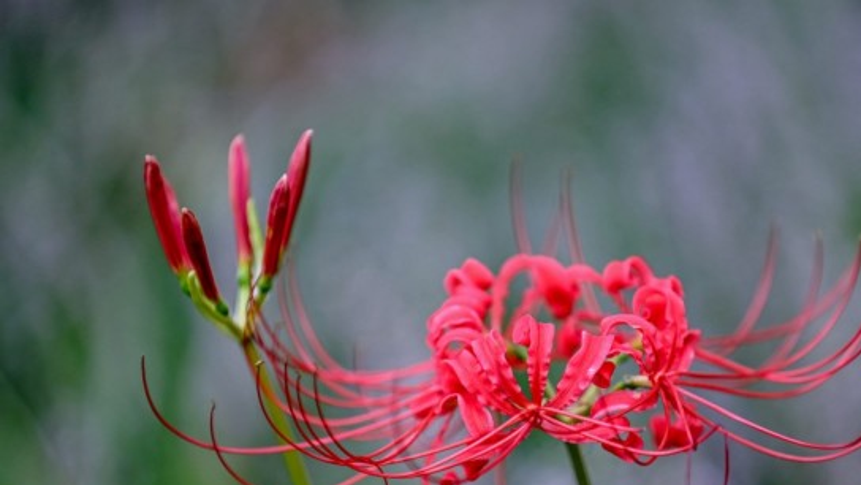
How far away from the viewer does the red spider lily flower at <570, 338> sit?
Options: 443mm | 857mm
443mm
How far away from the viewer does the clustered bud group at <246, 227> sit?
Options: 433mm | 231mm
433mm
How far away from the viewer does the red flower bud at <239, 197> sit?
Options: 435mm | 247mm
435mm
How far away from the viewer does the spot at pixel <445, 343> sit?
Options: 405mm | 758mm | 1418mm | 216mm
405mm
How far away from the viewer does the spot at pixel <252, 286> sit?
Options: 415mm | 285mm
415mm
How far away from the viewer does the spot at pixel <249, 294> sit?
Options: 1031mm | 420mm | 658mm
420mm
